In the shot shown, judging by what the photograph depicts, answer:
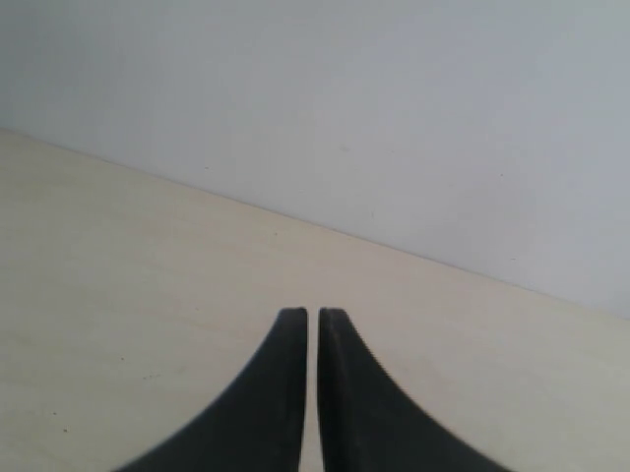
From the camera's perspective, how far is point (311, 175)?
2.287 feet

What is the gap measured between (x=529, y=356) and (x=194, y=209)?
46.0 cm

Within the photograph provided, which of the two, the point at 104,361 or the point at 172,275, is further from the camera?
the point at 172,275

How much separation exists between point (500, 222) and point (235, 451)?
74.2 cm

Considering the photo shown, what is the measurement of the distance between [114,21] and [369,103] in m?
0.332

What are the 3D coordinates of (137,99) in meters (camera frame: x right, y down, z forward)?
(-0.231, -0.151, 0.641)

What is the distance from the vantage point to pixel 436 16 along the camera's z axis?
59.4 cm

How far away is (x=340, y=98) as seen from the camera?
0.642 m

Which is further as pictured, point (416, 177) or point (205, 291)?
point (416, 177)

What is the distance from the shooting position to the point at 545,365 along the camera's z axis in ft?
1.957

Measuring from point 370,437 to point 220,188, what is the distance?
2.157 feet

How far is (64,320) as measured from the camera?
39.6 cm

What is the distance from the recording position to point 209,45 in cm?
60.7

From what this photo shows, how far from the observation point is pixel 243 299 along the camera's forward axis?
1.639 ft

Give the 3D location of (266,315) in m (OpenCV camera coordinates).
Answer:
(-0.047, 0.102, 0.490)

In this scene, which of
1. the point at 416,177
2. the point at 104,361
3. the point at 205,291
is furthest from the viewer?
the point at 416,177

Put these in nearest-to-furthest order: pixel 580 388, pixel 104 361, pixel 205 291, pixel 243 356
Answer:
pixel 104 361 < pixel 243 356 < pixel 205 291 < pixel 580 388

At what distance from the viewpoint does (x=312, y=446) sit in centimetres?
36.5

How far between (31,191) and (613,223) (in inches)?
31.51

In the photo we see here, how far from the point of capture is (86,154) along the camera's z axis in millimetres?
673

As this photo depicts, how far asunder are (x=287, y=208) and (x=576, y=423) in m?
0.440

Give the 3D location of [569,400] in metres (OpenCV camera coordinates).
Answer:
(0.283, 0.206, 0.541)

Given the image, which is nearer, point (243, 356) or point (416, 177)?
point (243, 356)
